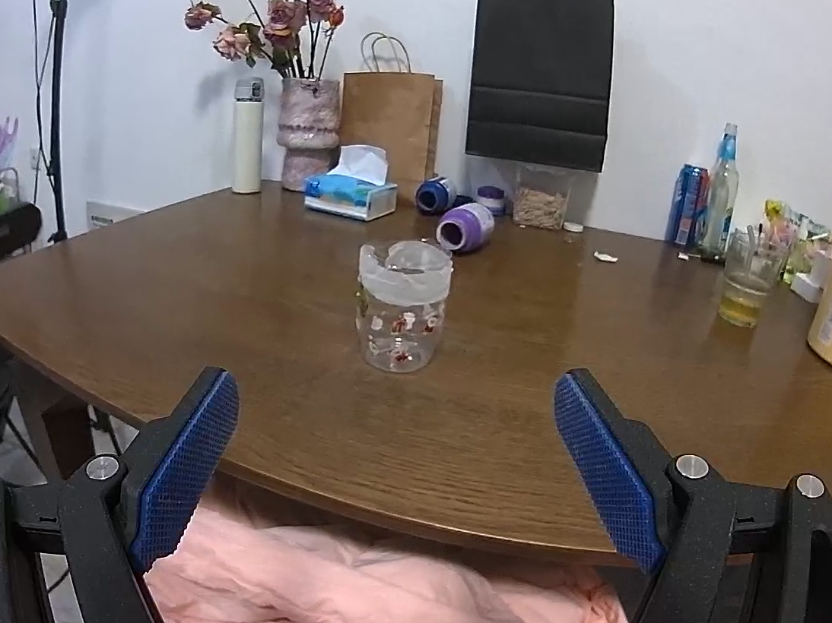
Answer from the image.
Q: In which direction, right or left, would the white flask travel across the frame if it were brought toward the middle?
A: right
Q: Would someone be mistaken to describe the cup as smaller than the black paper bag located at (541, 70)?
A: no
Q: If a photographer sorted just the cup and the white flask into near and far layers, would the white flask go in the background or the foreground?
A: the background
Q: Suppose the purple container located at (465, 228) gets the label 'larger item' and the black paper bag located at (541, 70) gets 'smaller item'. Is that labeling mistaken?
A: yes
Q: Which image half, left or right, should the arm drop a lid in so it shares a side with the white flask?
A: left
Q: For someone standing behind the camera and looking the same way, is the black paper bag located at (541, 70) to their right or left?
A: right
